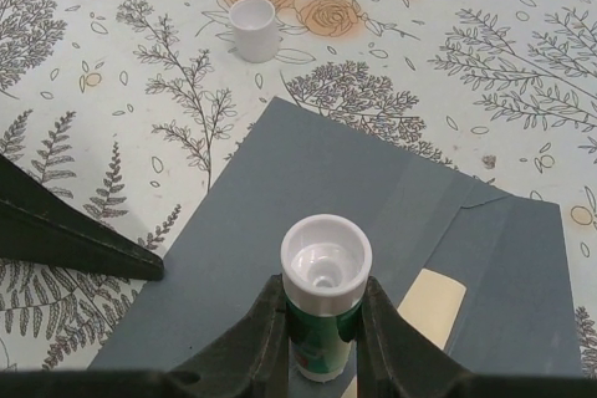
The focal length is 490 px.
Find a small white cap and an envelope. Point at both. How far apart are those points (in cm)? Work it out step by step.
Small white cap: at (251, 15), depth ≈ 21.6 cm
Envelope: at (301, 164), depth ≈ 20.2 cm
Offset across the image ≈ 7.2 cm
Depth offset = 21.6 − 20.2 = 1.4 cm
Straight-line distance = √(offset across the image² + depth offset²) = √(7.2² + 1.4²) = 7.3 cm
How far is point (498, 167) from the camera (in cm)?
20.1
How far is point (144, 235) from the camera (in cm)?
19.0
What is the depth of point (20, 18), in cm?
24.0
